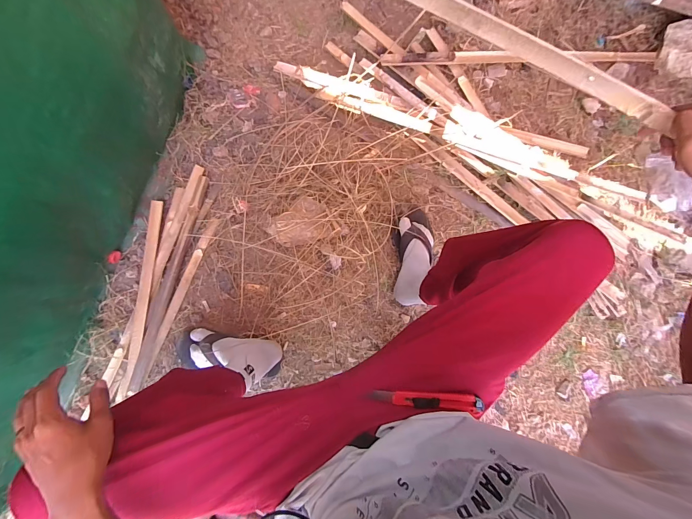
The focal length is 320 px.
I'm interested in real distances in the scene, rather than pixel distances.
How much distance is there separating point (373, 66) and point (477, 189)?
17.24 inches

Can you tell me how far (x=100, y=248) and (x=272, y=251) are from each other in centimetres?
37.9

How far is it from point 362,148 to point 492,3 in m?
0.59

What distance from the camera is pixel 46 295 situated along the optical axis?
23.69 inches

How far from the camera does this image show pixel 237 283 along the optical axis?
84.8cm

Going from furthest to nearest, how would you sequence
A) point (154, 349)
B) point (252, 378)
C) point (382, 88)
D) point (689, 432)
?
point (382, 88), point (154, 349), point (252, 378), point (689, 432)

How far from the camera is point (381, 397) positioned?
0.48 m

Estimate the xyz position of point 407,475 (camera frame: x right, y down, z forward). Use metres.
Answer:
(0.072, 0.255, 0.381)

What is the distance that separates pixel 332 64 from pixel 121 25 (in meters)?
0.56

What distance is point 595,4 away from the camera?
1.00 meters

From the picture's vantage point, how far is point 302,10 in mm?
957

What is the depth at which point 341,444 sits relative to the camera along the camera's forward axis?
0.47 m

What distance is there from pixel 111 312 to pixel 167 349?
0.16 metres

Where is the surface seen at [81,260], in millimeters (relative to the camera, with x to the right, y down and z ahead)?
(-549, 2, 671)

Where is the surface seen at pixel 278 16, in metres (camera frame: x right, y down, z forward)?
(-0.200, -0.720, 0.955)

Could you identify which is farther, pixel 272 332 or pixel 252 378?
pixel 272 332

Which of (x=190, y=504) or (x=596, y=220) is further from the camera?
(x=596, y=220)

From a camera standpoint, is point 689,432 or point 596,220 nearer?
point 689,432

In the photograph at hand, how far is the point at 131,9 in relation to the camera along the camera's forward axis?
0.56m

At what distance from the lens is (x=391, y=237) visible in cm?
88.8

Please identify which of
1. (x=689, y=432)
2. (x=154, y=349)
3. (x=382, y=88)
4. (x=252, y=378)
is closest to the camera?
(x=689, y=432)

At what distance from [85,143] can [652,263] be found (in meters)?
1.45

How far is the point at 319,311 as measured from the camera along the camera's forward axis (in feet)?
2.79
